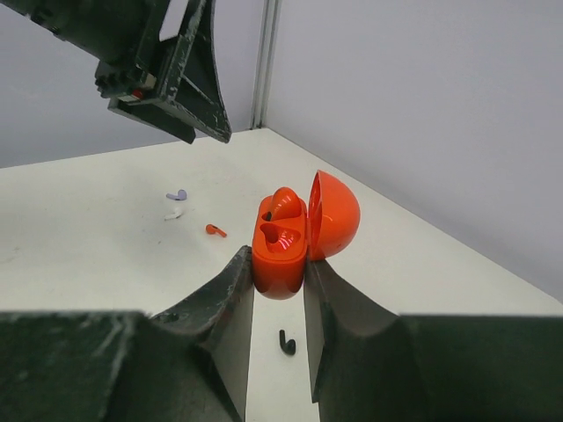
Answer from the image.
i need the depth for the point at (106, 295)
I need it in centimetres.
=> Approx. 37.8 cm
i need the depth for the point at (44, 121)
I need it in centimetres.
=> Approx. 62.9 cm
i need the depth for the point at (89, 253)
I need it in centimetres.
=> Approx. 42.5 cm
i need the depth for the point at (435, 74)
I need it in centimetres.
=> Approx. 56.9 cm
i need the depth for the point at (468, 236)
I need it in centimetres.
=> Approx. 59.7 cm
